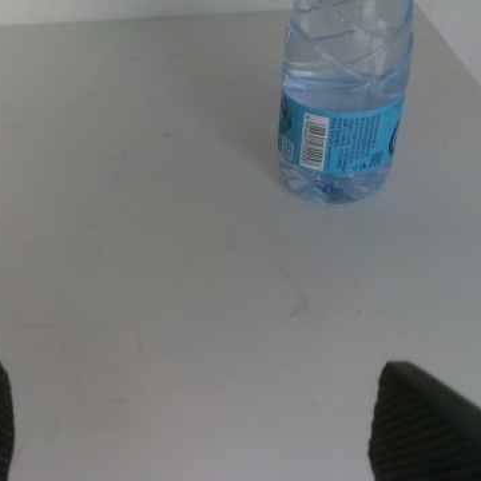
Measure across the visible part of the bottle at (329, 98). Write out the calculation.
True size: about 6.0 cm
Edge pixels: (283, 95), (403, 103)
Size in the image = sqrt((403 - 283)^2 + (103 - 95)^2) = 120 px
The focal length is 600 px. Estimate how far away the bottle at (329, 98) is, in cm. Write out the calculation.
Distance from the camera = focal length * true size / size in the image = 600 * 6.0 / 120 = 30.0 cm
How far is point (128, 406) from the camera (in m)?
0.254
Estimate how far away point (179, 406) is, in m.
0.252
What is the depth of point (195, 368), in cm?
26.7
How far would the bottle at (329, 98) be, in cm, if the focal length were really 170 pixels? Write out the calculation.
Distance from the camera = focal length * true size / size in the image = 170 * 6.0 / 120 = 8.5 cm
